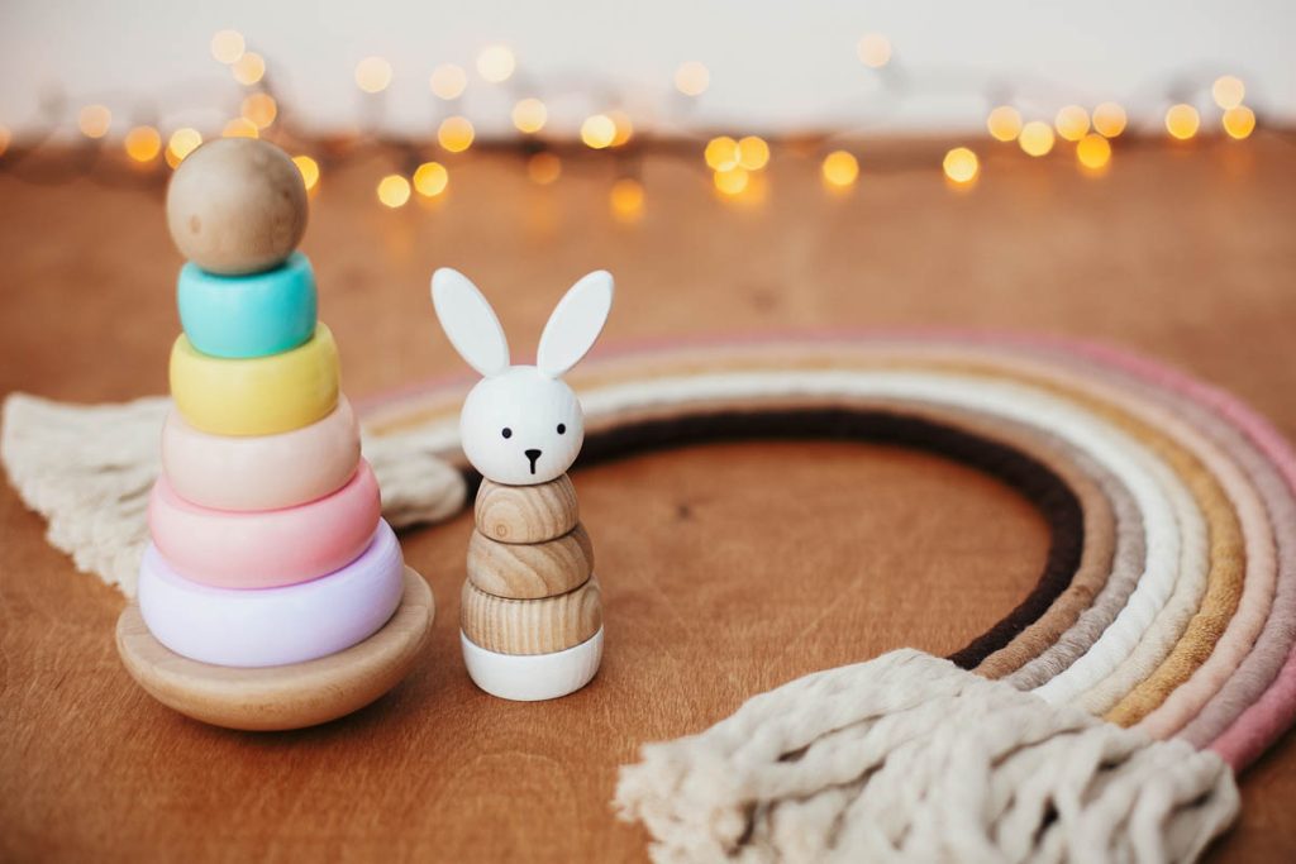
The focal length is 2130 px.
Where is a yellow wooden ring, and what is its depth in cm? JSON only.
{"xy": [256, 387], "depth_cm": 64.7}
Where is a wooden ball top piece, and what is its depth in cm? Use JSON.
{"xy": [236, 206], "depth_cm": 63.0}
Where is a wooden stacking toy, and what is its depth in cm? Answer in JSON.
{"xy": [262, 481], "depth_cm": 65.2}
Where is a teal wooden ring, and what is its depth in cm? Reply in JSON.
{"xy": [248, 310], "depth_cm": 64.3}
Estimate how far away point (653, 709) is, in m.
0.703
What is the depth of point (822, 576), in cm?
79.3
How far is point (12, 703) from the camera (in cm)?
70.3
